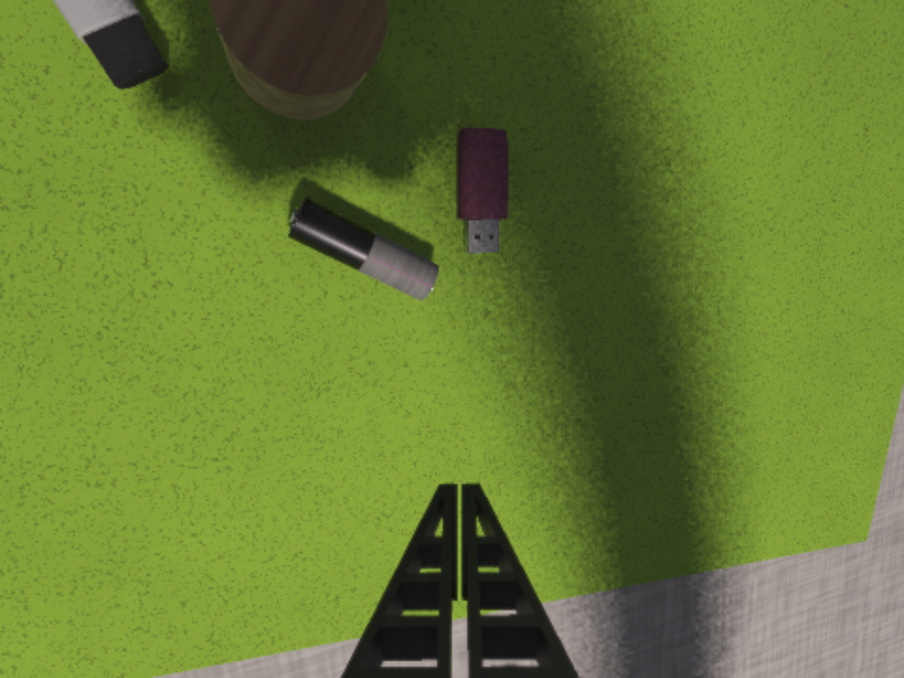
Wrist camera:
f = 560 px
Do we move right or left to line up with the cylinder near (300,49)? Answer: Left
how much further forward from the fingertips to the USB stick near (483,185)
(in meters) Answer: 0.107 meters
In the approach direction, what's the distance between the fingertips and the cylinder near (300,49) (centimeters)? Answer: 6.4 centimeters
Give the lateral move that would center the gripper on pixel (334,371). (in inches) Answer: 1.8 inches to the left
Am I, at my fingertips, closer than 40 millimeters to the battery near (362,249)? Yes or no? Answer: No
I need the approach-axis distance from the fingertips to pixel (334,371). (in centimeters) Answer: 8.7 centimeters
